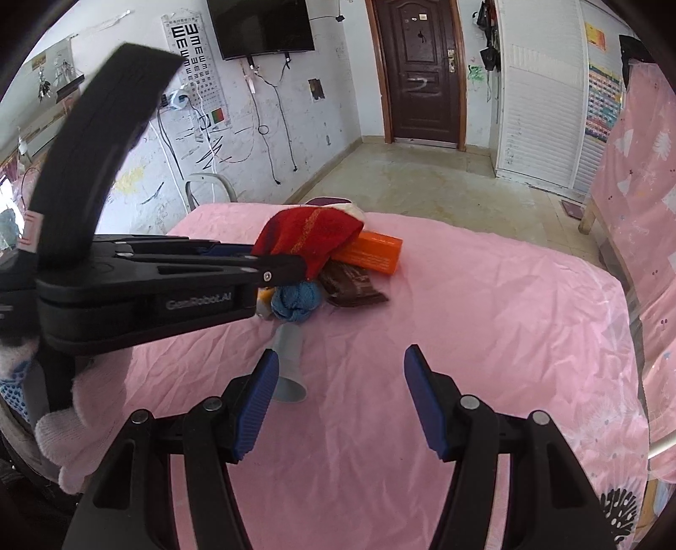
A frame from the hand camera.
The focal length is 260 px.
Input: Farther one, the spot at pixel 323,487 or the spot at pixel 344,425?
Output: spot at pixel 344,425
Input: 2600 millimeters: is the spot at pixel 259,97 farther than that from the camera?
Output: No
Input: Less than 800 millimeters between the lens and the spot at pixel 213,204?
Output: Yes
